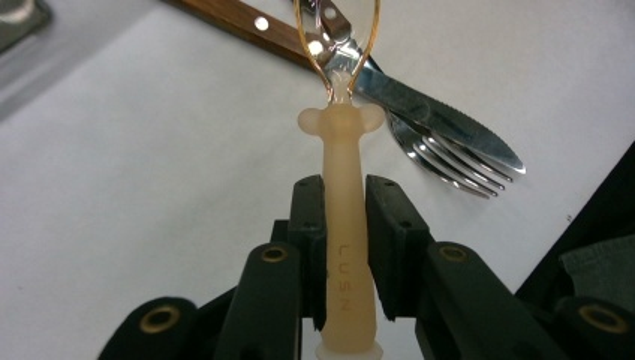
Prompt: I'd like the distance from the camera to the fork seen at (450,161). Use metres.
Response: Approximately 0.156 metres.

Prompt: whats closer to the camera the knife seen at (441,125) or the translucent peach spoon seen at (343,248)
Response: The translucent peach spoon.

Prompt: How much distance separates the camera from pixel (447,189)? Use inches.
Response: Approximately 6.2 inches.

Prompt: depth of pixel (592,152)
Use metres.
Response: Approximately 0.169 metres.

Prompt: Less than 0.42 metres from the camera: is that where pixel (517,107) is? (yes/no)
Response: Yes.

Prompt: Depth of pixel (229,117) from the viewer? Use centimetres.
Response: Approximately 15.5 centimetres.

